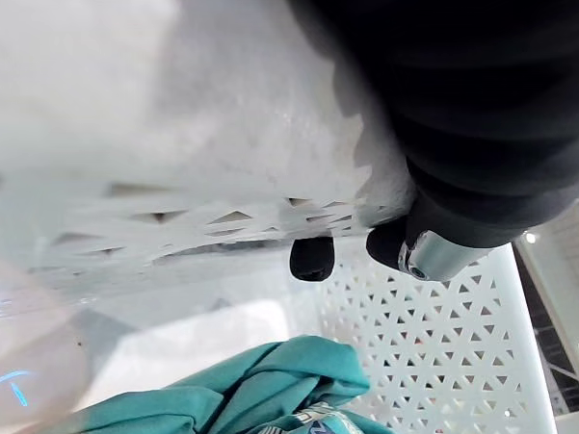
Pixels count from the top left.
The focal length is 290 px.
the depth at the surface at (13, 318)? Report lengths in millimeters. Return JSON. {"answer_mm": 130}
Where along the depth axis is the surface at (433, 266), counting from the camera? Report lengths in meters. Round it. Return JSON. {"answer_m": 0.09}
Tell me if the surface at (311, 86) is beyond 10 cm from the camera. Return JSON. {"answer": false}
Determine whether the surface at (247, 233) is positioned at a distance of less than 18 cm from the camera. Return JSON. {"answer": true}
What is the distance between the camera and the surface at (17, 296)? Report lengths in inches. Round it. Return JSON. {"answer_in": 4}
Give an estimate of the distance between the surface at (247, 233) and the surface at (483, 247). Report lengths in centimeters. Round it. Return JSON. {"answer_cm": 7}
